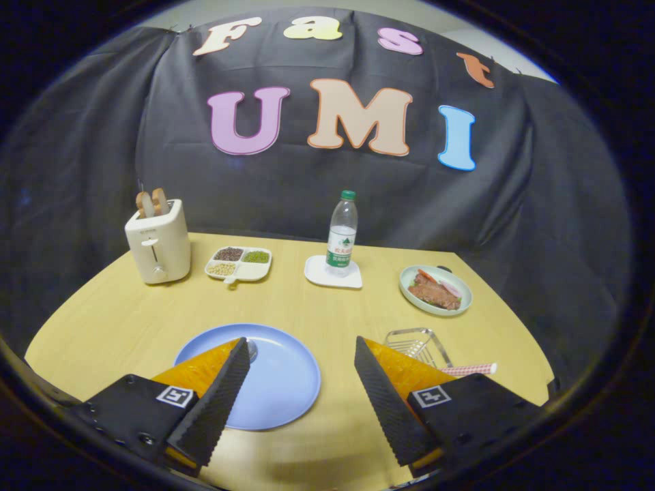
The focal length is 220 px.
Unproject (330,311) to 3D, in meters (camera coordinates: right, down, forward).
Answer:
(0.007, 0.146, 0.413)

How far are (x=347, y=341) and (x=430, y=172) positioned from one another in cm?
66.0

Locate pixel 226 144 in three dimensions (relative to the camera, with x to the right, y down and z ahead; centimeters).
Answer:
(-32.6, -39.1, 62.0)

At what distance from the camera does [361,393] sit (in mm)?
246

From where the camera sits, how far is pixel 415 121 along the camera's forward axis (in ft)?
1.95

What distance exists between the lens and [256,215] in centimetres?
73.9

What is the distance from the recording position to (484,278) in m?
0.72

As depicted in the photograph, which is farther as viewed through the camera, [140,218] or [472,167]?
[472,167]

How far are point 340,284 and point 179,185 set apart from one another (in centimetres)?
69.9

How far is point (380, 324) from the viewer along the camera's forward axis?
392 millimetres

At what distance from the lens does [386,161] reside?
0.66m

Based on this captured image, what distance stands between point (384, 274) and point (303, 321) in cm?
27.8

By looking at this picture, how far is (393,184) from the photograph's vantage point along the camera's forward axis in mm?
699

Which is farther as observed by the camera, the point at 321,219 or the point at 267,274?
the point at 321,219

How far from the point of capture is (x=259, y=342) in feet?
1.01

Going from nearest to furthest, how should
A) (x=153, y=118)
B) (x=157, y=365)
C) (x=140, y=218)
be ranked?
1. (x=157, y=365)
2. (x=140, y=218)
3. (x=153, y=118)

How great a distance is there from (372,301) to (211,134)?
76.1 cm

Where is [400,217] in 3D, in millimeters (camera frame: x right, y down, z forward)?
(256, -112, 752)

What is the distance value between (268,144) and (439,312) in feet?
2.33

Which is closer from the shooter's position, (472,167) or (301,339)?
(301,339)

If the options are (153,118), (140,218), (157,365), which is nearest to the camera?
(157,365)

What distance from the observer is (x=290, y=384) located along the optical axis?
9.60 inches

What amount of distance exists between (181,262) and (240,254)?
0.533ft
